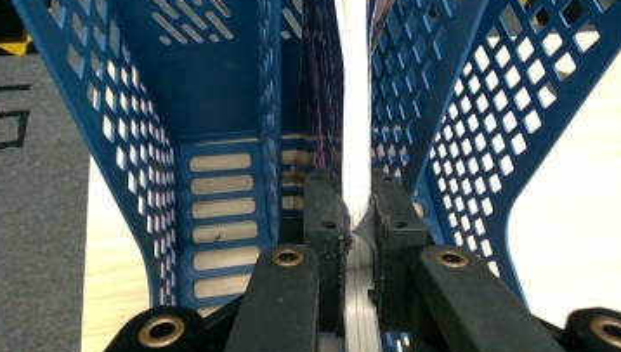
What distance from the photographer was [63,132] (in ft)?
3.483

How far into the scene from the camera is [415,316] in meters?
0.077

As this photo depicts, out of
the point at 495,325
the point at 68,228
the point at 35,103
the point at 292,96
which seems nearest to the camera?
the point at 495,325

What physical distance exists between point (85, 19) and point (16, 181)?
1.055 m

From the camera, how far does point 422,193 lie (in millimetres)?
381

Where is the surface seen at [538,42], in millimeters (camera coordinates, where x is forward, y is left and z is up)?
(228, -140, 82)

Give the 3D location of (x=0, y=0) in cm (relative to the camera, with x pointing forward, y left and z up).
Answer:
(116.5, 94.1, 53.3)

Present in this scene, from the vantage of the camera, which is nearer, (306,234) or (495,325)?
(495,325)

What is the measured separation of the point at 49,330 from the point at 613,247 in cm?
105.9

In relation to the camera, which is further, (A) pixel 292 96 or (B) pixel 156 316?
(A) pixel 292 96

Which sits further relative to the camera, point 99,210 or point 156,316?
point 99,210

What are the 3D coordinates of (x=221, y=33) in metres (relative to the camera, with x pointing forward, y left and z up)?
(0.263, 0.062, 0.099)

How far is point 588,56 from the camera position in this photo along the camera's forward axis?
196 mm

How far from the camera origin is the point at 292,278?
0.068 metres

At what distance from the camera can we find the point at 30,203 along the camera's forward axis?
0.969m

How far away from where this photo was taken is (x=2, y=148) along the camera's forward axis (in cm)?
102.4

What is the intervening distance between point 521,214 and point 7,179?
3.863ft

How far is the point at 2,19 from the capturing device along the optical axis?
1145 mm

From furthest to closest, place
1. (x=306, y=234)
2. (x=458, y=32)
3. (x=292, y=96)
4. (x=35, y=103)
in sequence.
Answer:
1. (x=35, y=103)
2. (x=292, y=96)
3. (x=458, y=32)
4. (x=306, y=234)

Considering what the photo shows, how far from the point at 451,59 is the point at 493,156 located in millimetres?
132

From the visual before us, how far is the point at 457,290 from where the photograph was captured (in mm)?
64

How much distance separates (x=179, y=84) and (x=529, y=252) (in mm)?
363

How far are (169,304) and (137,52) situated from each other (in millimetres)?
181
